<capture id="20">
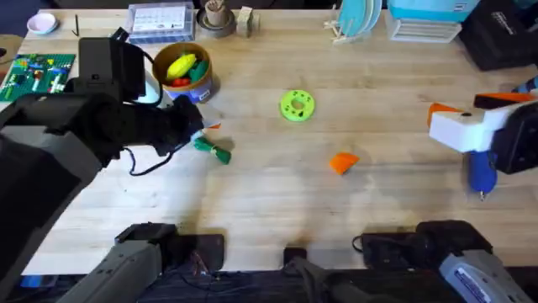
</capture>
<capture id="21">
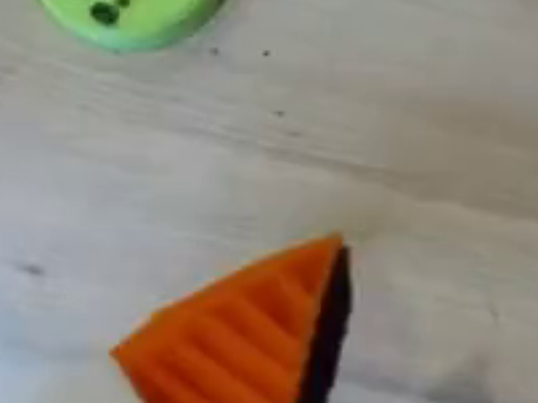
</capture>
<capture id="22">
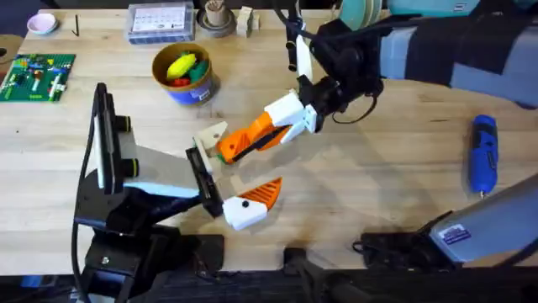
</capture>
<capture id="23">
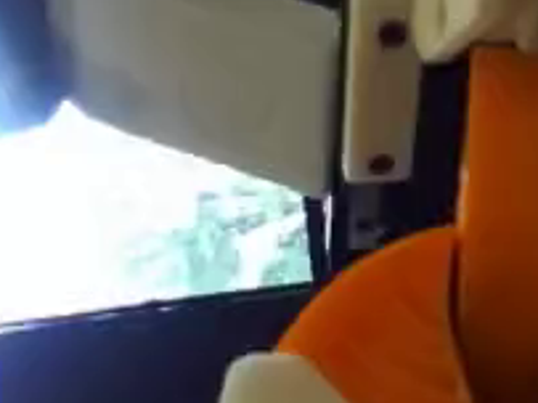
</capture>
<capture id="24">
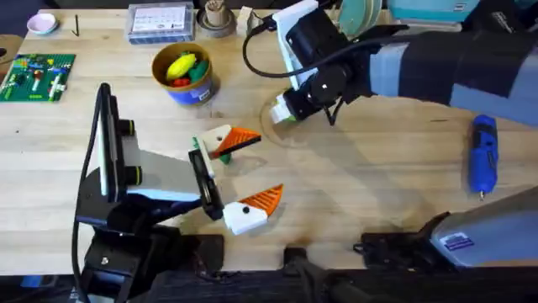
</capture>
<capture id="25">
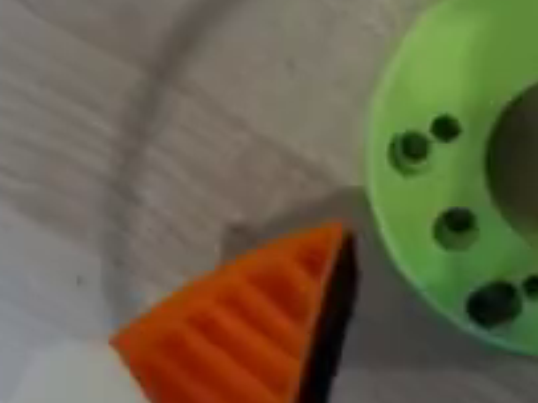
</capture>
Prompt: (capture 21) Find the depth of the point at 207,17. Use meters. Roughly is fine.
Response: 0.47 m.

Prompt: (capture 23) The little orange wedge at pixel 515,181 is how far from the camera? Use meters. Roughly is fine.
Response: 0.17 m.

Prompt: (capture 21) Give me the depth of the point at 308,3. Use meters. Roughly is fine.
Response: 0.47 m.

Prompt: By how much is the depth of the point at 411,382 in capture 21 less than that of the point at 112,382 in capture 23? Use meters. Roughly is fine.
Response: 1.62 m.

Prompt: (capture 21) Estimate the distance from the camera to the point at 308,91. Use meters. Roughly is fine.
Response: 0.46 m.

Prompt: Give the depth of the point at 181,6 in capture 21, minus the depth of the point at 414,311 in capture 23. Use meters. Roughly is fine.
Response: 0.29 m.

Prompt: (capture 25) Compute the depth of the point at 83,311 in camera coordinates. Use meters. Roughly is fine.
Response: 0.25 m.

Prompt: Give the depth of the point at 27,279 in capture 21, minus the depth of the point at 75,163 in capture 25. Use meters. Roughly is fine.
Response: 0.21 m.

